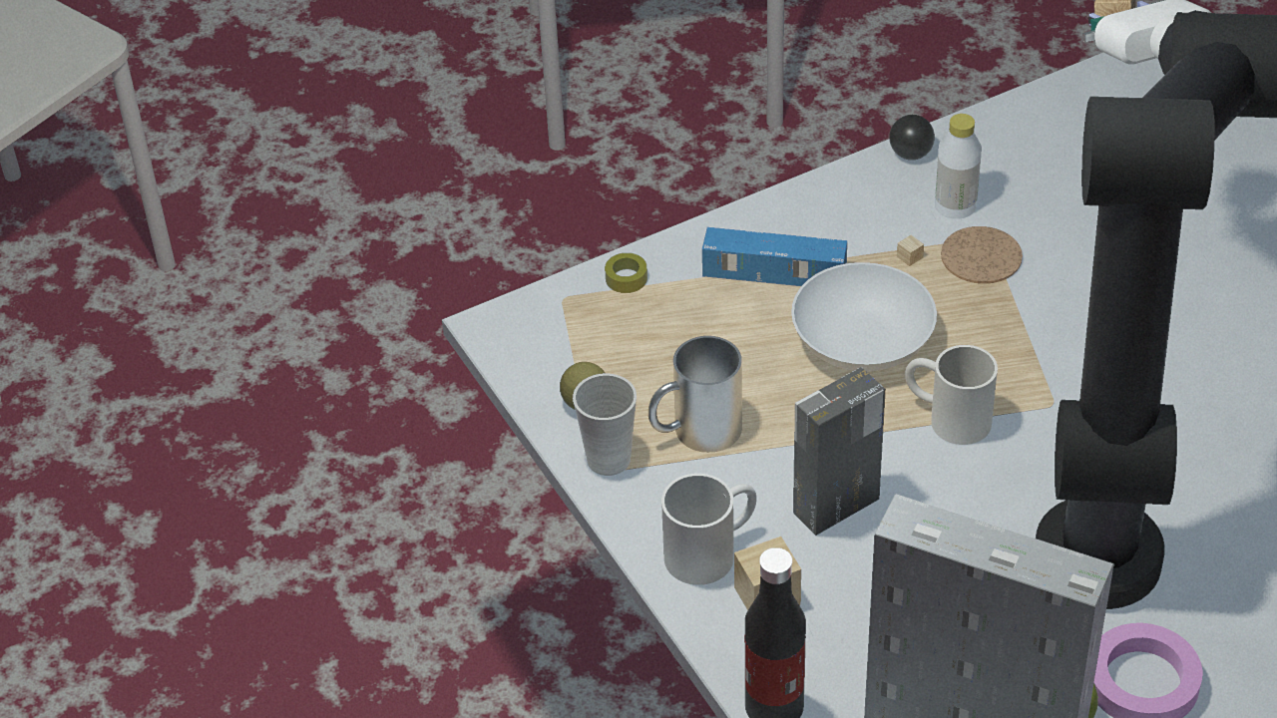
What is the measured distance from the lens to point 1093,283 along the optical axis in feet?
7.69

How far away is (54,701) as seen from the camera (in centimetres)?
337.5

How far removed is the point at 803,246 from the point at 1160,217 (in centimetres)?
65.5

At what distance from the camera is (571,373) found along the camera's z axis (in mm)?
2713

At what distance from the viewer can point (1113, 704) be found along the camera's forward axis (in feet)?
7.92

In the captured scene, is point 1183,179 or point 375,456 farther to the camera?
point 375,456

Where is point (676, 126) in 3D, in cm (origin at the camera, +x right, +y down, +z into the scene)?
(6.7, -40.5, 419.4)

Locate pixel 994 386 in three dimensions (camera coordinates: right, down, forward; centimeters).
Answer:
(39.0, 3.0, 264.8)

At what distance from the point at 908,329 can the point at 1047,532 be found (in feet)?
1.16

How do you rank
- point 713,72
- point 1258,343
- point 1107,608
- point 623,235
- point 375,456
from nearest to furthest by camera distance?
1. point 1107,608
2. point 1258,343
3. point 375,456
4. point 623,235
5. point 713,72

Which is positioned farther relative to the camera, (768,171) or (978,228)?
(768,171)

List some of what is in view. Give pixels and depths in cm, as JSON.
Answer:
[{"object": "block", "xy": [910, 250], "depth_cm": 287.9}]

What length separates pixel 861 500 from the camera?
261.7 cm

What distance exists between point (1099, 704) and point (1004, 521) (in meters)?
0.26

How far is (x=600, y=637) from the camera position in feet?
11.22

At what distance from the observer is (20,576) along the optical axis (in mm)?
3535

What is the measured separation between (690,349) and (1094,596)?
0.67 meters

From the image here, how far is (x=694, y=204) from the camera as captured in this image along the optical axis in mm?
4050
